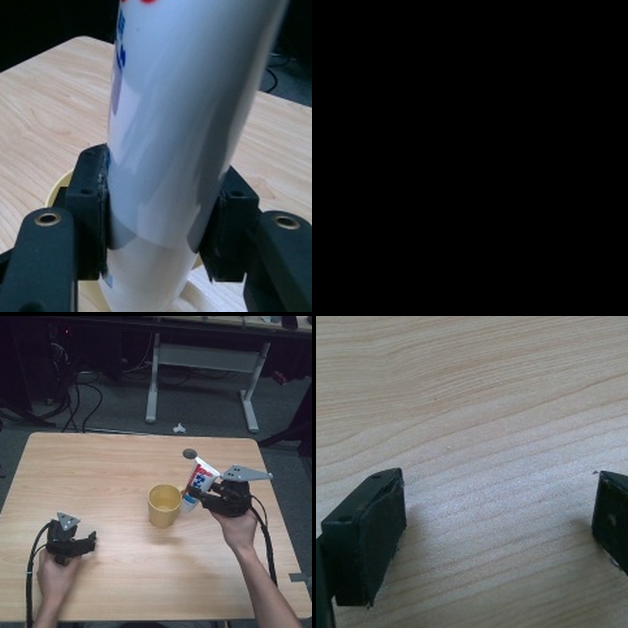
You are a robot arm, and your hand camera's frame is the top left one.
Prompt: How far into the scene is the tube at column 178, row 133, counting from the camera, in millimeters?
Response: 55mm

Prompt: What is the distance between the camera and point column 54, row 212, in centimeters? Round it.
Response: 7cm

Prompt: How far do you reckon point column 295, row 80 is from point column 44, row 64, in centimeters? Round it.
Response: 148cm

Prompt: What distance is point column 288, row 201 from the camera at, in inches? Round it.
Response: 13in

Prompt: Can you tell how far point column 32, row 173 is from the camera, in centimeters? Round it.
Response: 36cm

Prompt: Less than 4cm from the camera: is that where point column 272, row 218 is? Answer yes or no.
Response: no

